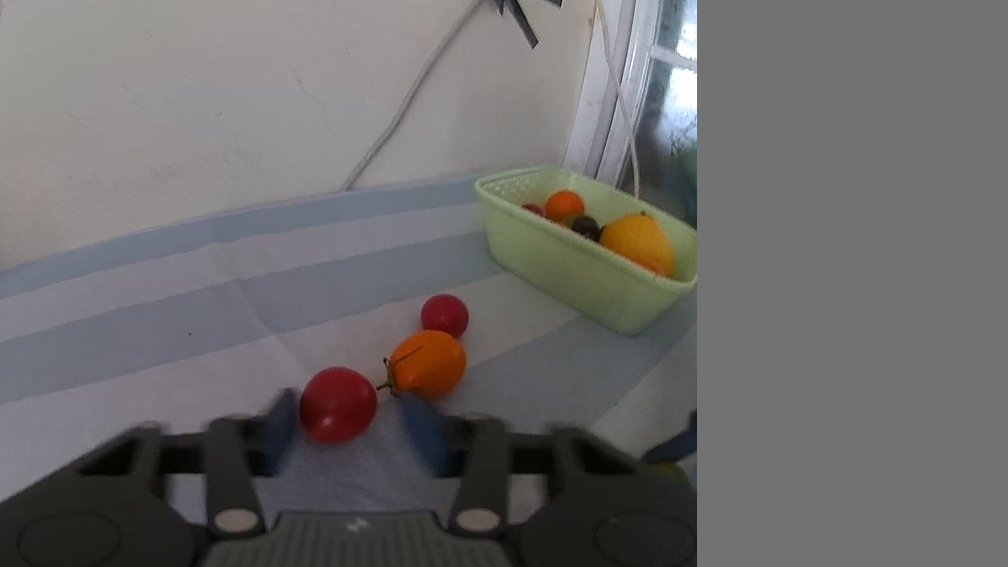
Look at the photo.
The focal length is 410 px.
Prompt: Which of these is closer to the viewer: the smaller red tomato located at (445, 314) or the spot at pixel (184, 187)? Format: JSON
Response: {"result": "smaller red tomato located at (445, 314)"}

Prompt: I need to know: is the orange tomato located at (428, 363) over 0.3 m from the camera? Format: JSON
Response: {"result": false}

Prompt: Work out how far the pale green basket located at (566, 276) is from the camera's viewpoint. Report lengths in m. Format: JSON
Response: {"result_m": 0.234}

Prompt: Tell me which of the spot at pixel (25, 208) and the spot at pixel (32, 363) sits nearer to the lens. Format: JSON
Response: {"result": "spot at pixel (32, 363)"}

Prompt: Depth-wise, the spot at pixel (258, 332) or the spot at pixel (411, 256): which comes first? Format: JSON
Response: {"result": "spot at pixel (258, 332)"}

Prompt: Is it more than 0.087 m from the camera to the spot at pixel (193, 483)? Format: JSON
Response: {"result": true}

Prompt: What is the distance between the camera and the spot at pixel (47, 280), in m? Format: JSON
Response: {"result_m": 0.241}

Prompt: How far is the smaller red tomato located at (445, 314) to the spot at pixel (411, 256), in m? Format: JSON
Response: {"result_m": 0.093}

